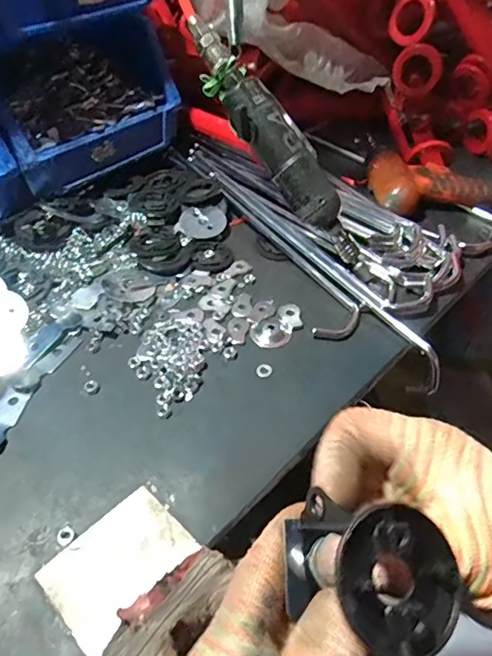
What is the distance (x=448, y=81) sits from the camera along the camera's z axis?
62.8cm

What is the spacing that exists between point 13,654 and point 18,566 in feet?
0.14

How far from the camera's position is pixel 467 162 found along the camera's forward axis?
2.138 ft

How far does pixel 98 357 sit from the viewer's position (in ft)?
1.26

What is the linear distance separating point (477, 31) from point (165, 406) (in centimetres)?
56.6

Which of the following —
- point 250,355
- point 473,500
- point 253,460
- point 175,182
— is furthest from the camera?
point 175,182

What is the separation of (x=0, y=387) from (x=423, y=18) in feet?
1.88

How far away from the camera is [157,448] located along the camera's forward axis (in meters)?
0.33

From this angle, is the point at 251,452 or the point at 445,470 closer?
the point at 445,470

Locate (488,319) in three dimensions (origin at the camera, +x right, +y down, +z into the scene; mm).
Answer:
(356, -13, 722)

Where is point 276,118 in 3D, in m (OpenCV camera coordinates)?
(0.026, -0.176, 0.412)

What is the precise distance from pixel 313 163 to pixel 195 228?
0.446ft

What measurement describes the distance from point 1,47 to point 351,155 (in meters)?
0.39

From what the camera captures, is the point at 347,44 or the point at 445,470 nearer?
the point at 445,470

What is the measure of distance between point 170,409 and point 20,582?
0.443 feet

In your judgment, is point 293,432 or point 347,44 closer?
point 293,432

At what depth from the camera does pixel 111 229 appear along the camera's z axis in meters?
0.48

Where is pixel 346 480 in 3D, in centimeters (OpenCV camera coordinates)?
(4.1, 6.2, 19.9)

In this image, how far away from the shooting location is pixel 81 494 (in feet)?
1.01

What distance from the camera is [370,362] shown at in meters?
0.39

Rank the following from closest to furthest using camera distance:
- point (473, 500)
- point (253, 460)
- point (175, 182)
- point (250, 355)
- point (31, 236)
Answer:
point (473, 500) → point (253, 460) → point (250, 355) → point (31, 236) → point (175, 182)

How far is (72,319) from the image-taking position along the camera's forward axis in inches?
15.95

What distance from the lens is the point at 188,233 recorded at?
0.49m
